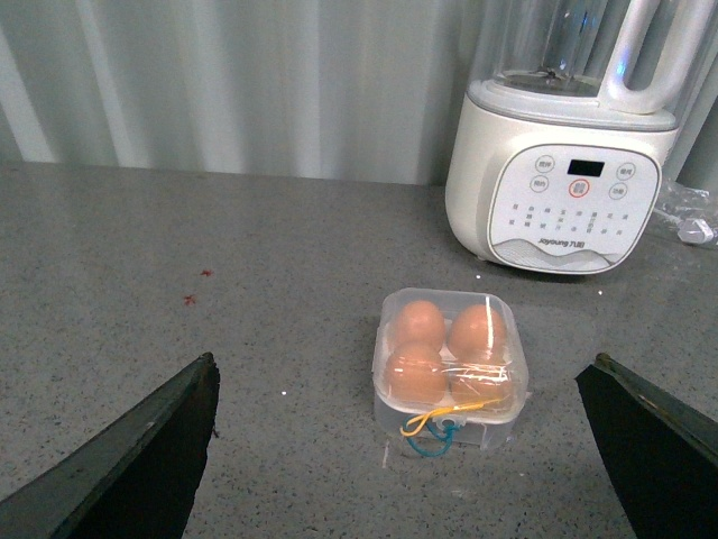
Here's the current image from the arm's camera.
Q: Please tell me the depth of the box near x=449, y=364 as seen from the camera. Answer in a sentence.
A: Looking through the camera, the box near x=449, y=364 is about 28.6 cm away.
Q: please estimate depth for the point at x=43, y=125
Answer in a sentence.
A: The point at x=43, y=125 has a depth from the camera of 68.6 cm.
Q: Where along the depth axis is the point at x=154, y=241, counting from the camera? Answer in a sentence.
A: From the viewpoint of this photo, the point at x=154, y=241 is 52.4 cm away.
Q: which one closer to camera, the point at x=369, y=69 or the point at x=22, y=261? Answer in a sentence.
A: Measured from the camera, the closer of the point at x=369, y=69 and the point at x=22, y=261 is the point at x=22, y=261.
